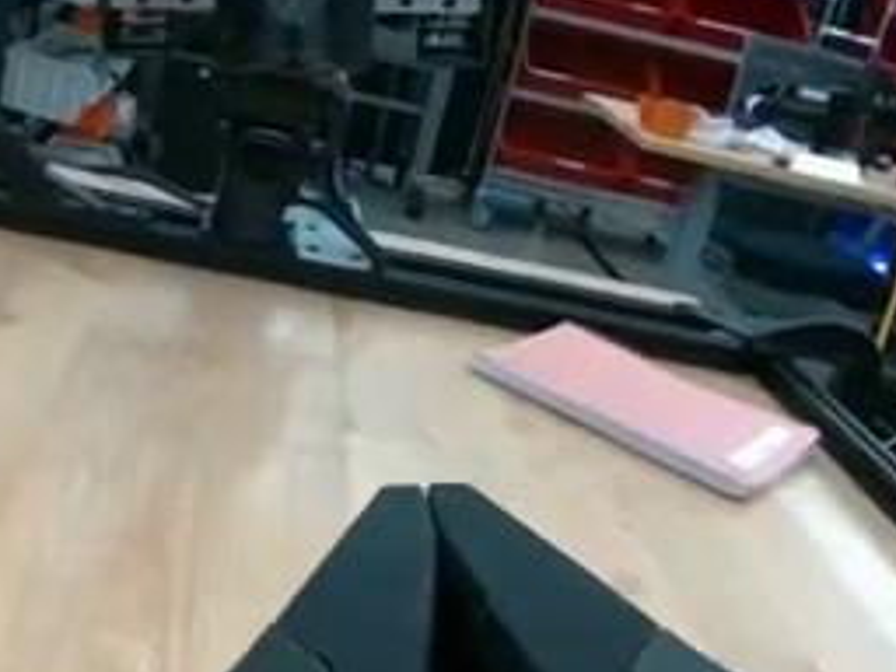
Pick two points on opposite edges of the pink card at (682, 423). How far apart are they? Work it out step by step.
Physical size ≈ 17.3 cm
Edge pixels: (505, 347), (787, 468)
Apparent size = √((787 − 505)² + (468 − 347)²) = 307 px
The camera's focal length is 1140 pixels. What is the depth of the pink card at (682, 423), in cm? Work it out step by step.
Distance from the camera = focal length × physical size / apparent size = 1140 × 17.3 / 307 = 64.2 cm
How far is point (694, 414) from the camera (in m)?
0.65
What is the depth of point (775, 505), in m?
0.58
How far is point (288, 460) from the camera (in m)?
0.52
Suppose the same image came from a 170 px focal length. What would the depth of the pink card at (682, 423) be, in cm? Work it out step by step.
Distance from the camera = focal length × physical size / apparent size = 170 × 17.3 / 307 = 9.6 cm
